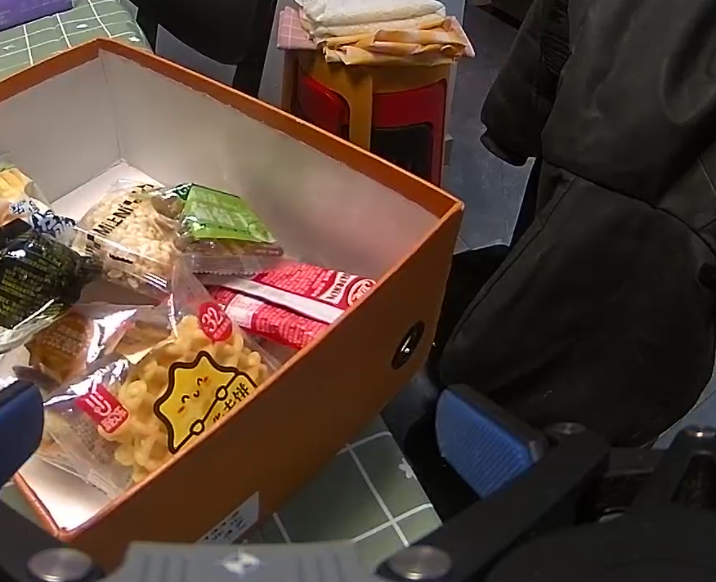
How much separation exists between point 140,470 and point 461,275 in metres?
0.67

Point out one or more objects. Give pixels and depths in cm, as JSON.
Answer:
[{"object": "yellow biscuit bag", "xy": [190, 394], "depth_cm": 25.9}, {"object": "dark jacket", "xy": [685, 181], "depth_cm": 51.0}, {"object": "orange box", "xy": [301, 427], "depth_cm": 22.6}]

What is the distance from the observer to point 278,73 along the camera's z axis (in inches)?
52.97

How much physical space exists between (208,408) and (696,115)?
477mm

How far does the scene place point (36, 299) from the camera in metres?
0.28

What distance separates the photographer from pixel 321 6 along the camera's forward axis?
3.144 ft

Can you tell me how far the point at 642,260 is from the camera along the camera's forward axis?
1.797 ft

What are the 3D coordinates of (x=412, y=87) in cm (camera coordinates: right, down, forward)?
(10.3, -35.3, 103.5)

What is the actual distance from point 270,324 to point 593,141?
0.39 m

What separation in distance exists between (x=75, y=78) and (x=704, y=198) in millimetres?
538

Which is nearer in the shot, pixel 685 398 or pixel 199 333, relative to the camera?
pixel 199 333

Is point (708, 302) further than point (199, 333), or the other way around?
point (708, 302)

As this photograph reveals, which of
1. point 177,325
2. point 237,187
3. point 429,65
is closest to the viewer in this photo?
point 177,325

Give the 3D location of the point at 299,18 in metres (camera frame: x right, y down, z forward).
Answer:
(-0.093, -0.488, 1.023)

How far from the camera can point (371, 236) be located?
32.5cm

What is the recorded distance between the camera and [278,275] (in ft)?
1.11

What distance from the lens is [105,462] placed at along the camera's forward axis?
23.9cm

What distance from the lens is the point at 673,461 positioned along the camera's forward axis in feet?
0.27
